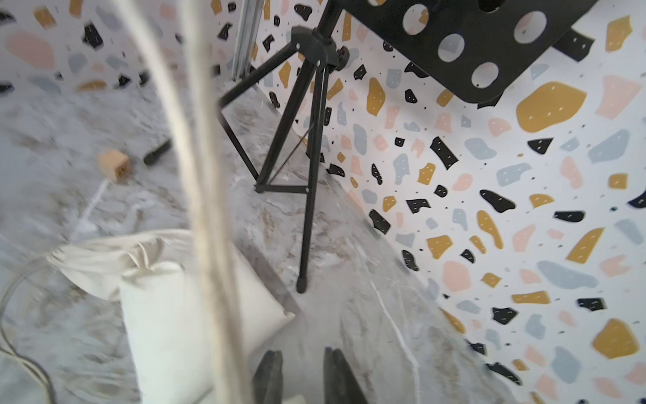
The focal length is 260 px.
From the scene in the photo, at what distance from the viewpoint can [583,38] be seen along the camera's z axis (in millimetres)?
336

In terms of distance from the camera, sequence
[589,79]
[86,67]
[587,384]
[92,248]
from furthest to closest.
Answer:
[86,67]
[587,384]
[589,79]
[92,248]

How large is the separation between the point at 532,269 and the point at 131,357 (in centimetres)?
57.0

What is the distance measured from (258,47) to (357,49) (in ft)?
0.970

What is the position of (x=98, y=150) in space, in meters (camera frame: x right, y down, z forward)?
(-0.362, -0.077, 0.402)

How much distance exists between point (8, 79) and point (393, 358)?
30.71 inches

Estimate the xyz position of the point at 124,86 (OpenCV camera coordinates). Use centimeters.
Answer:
(-43.3, -23.3, 55.3)

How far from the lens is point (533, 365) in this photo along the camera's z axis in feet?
1.536

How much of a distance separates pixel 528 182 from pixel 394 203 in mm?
217

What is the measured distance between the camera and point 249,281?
1.013 ft

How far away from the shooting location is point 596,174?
0.360 meters

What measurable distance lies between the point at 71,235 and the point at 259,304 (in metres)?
0.265

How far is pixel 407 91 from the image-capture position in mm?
475

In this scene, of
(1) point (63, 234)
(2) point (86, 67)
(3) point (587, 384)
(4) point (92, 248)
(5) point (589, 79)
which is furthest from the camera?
(2) point (86, 67)

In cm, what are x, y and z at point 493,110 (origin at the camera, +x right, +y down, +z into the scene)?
(24.6, -12.3, 40.8)

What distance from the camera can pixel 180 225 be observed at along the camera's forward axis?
1.287 ft

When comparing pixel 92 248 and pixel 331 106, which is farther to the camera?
pixel 331 106

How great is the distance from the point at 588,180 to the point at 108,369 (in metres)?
0.617

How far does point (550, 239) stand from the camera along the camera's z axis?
16.06 inches

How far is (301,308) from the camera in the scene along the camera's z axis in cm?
40.4

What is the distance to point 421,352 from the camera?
1.492 ft

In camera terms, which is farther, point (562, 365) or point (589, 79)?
point (562, 365)

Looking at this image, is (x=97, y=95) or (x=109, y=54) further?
(x=109, y=54)
